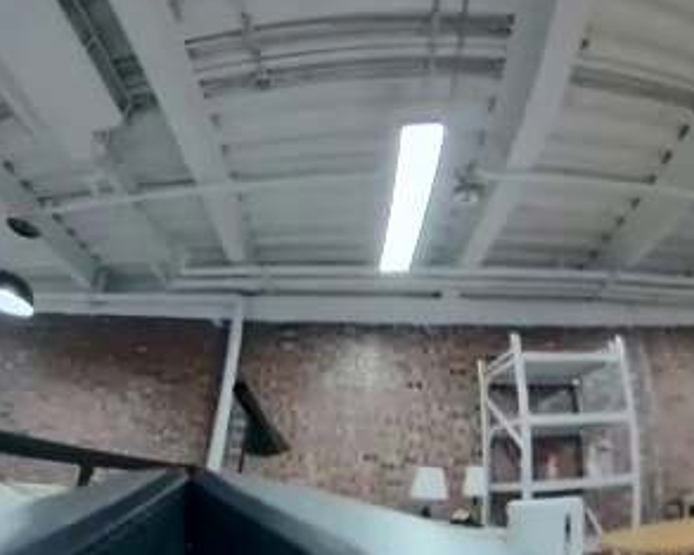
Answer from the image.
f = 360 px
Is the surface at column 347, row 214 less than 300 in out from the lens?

yes

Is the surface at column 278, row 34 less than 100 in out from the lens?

yes

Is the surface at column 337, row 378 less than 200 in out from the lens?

yes

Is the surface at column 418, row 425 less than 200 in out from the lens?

yes

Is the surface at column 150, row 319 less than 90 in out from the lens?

no

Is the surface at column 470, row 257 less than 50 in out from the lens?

no

